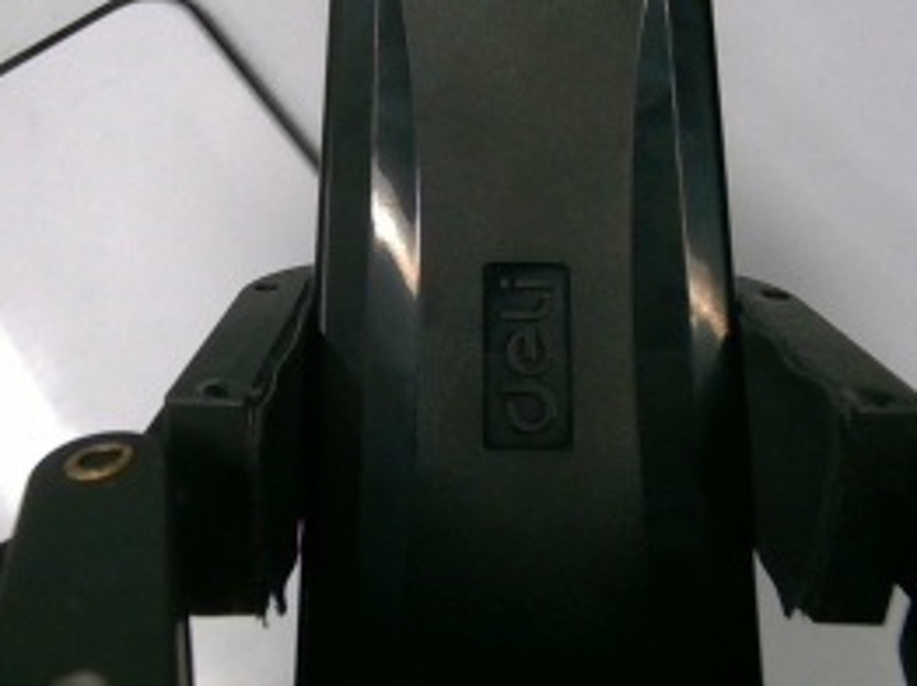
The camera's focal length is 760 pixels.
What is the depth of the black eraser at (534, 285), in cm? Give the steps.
Actual size ≈ 4.4 cm
Opposite edges: (320, 285), (729, 285)
Apparent size = 729 - 320 = 409 px
Distance = focal length × actual size / apparent size = 760 × 4.4 / 409 = 8.2 cm
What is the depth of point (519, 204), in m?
0.081
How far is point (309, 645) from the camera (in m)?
0.075
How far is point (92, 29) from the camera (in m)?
0.214
